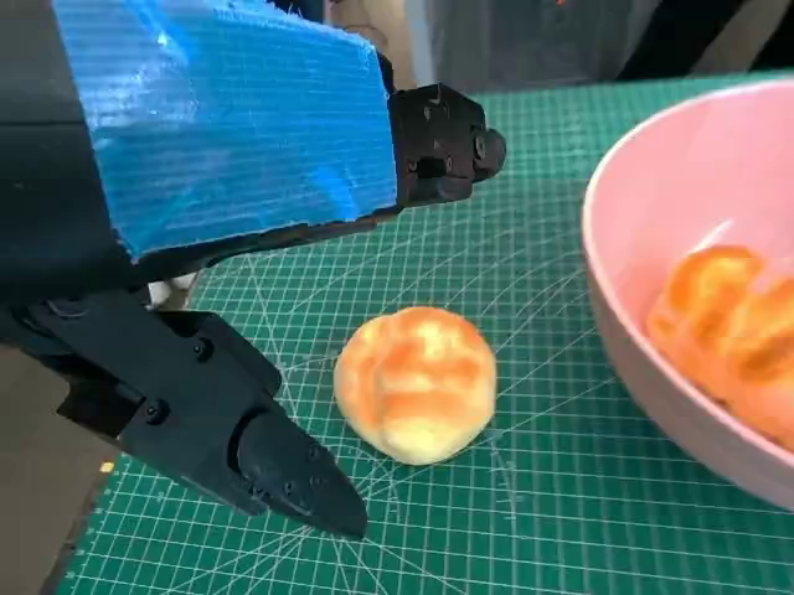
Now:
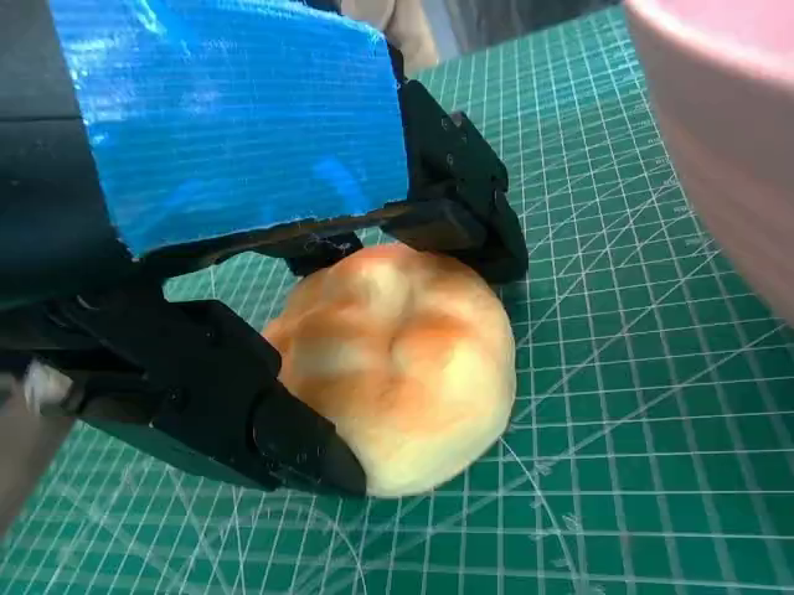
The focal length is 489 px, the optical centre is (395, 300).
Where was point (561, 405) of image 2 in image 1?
[510, 401]
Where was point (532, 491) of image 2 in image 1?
[491, 447]
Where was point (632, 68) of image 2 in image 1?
[578, 156]
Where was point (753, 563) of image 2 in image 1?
[591, 486]
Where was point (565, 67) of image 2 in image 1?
[532, 138]
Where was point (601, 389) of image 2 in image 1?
[532, 394]
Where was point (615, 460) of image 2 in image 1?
[536, 434]
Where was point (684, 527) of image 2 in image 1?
[564, 470]
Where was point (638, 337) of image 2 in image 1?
[556, 365]
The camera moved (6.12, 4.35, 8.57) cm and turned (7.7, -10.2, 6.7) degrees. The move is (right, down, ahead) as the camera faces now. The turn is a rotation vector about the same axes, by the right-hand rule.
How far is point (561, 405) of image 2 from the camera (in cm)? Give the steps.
Match in image 1: (510, 401)
Lens distortion: small
Corrected for the turn = (510, 401) rotated by (-7.7, 10.2, -6.7) degrees = (630, 460)
Disparity in x = 630 - 561 = 69 px
Pixels from centre = 630 - 395 = 235 px
Depth = (focal length × move right - pixels from centre × move ahead) / disparity = (489 × 6.12 - 235 × 8.57) / 69 = (2992.68 - 2013.95) / 69 = 978.73 / 69 = 14.2 cm
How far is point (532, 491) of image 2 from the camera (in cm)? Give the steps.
Match in image 1: (491, 447)
Lens distortion: small
Corrected for the turn = (491, 447) rotated by (-7.7, 10.2, -6.7) degrees = (616, 514)
Disparity in x = 616 - 532 = 84 px
Pixels from centre = 616 - 395 = 221 px
Depth = (focal length × move right - pixels from centre × move ahead) / disparity = (489 × 6.12 - 221 × 8.57) / 84 = (2992.68 - 1893.97) / 84 = 1098.71 / 84 = 13.1 cm
